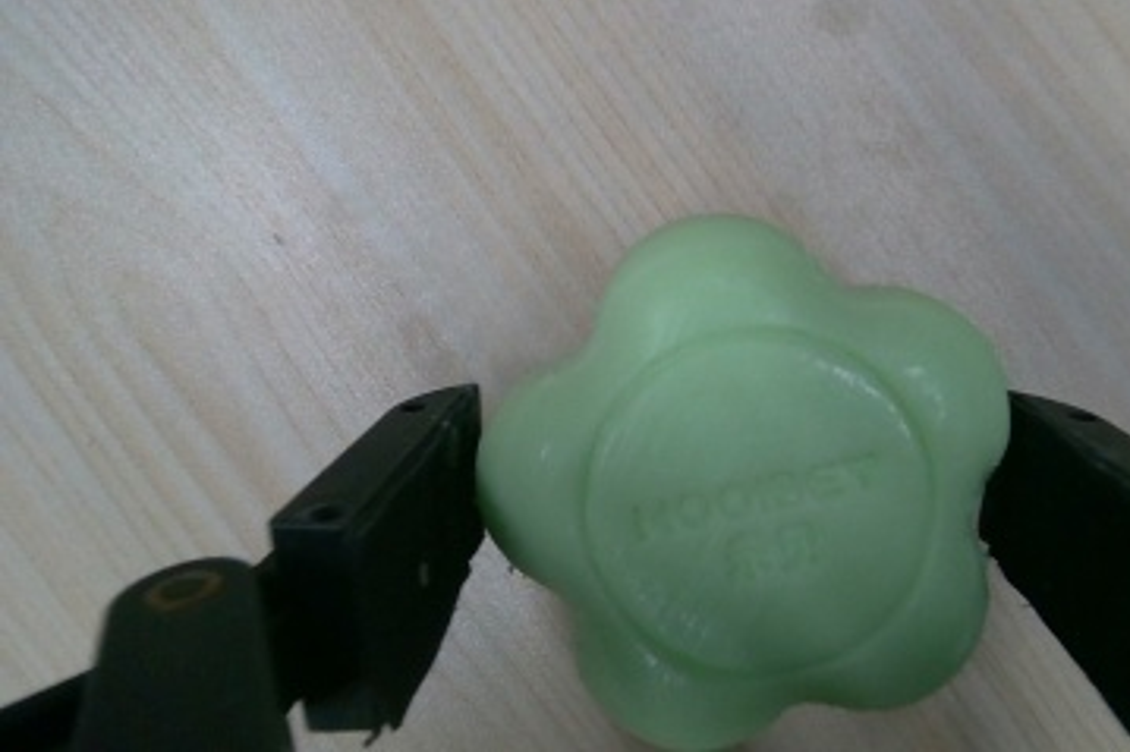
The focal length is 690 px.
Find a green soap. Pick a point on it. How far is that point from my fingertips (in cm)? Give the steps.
Where the fingertips would meet: pixel (720, 413), depth ≈ 11.2 cm
Green soap: pixel (734, 467), depth ≈ 7.3 cm
Ahead = object depth - fingertip depth = 7.3 - 11.2 = -3.9 cm
Right of the fingertips ≈ -0.2 cm
Down from the fingertips ≈ 0.3 cm
Distance = sqrt(ahead^2 + right^2 + down^2) = sqrt((-3.9)^2 + (-0.2)^2 + 0.3^2) = 3.9 cm
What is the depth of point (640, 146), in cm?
10.6
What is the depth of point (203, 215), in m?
0.106
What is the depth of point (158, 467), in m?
0.109
